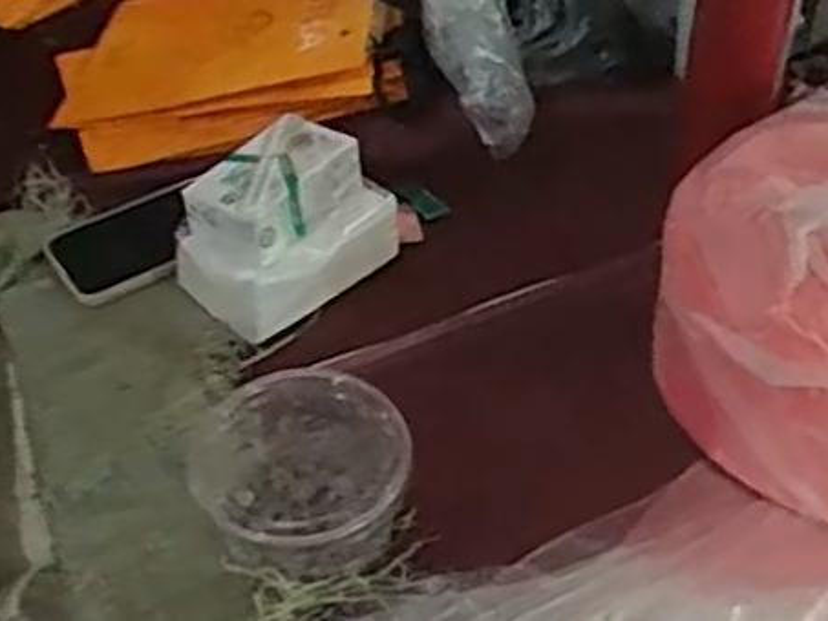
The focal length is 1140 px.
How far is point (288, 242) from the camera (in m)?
0.758
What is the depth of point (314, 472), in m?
0.596
